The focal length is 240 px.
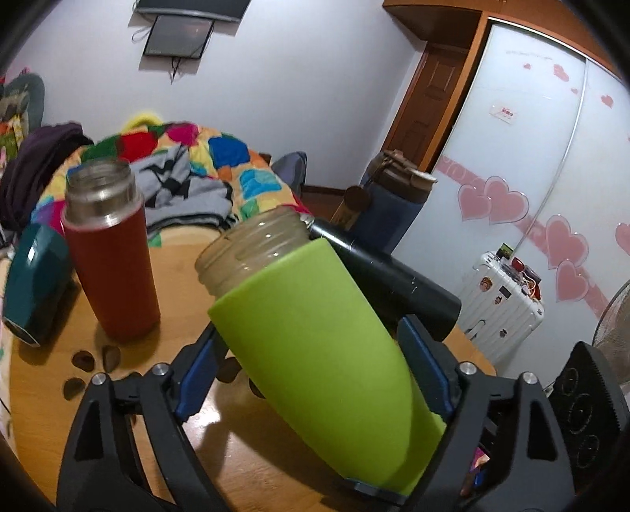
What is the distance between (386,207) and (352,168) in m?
2.34

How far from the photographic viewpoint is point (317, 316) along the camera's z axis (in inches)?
3.31

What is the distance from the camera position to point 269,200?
675mm

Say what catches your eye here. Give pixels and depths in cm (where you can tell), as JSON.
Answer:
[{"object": "round wooden table", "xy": [47, 394]}, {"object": "red flask", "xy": [110, 260], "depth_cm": 10.2}, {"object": "green cup", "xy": [323, 355], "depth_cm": 8.2}]

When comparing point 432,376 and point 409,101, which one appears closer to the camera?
point 432,376

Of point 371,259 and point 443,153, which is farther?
point 443,153

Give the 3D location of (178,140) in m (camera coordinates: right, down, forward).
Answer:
(-0.436, -0.368, 0.622)

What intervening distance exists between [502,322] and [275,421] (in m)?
0.89

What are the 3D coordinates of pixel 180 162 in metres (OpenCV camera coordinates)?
(-0.366, -0.252, 0.549)

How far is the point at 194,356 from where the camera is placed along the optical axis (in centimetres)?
7.8

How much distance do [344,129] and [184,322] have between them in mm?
2269

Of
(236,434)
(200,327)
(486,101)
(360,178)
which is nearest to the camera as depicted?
(236,434)

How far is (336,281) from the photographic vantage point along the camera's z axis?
0.09 meters

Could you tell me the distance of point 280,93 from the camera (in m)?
1.53

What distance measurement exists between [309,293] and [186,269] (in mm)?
197

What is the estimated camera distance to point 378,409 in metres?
0.08

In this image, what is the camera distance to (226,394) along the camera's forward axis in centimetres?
14.5

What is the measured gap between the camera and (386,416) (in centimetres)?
7.9
